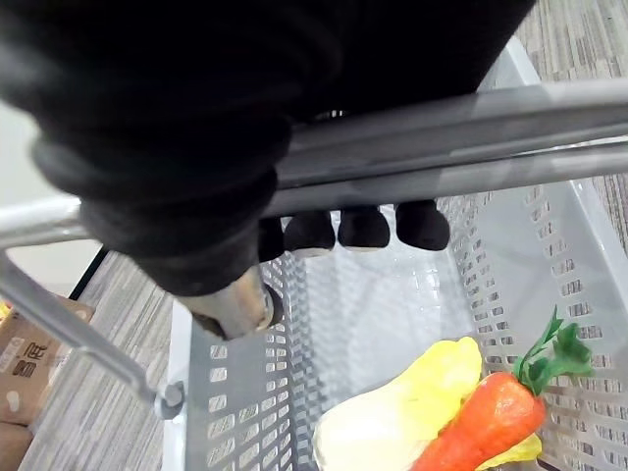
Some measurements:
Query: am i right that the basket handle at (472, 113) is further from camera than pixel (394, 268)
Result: No.
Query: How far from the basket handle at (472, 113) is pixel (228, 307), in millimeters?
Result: About 78mm.
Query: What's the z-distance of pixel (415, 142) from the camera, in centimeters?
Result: I'd say 7.4cm.
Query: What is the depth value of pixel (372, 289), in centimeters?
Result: 36.7cm from the camera.
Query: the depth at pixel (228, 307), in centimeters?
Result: Looks like 8.1cm.
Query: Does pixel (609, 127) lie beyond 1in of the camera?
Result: Yes.
